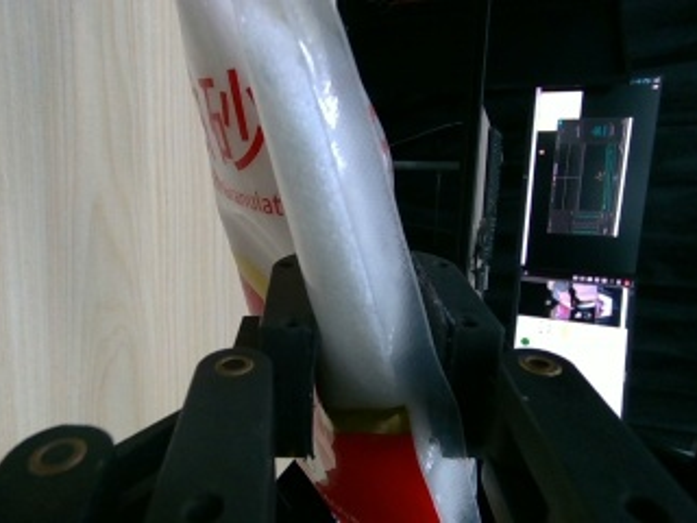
Prompt: I'm checking: the surface at column 543, row 219 further than 700 millimeters from the camera?
Response: Yes.

Prompt: Next, the distance between the surface at column 543, row 219 and the surface at column 512, row 81. Answer in millimetres. A rough figure will do.
Response: 436 millimeters.

Prompt: the surface at column 201, row 142 further than 480 millimeters from cam
Response: No.

Prompt: Of the two, the surface at column 512, row 81 and the surface at column 29, row 247, which is closest to the camera?
Response: The surface at column 29, row 247.

